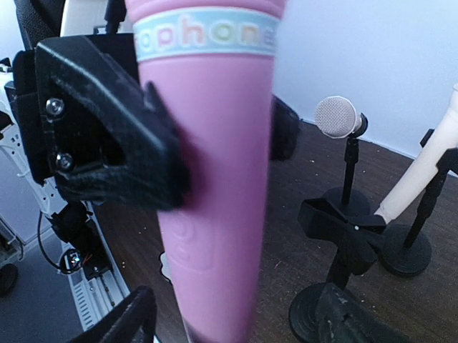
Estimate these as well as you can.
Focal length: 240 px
<question>Which side should I shove the stand at (406, 253) from, right or left, so it slides out of the frame across the more distant side edge?</question>
<answer>right</answer>
<question>To get the stand at (406, 253) more centred, should the arm rotate the camera a bit left?</question>
<answer>no</answer>
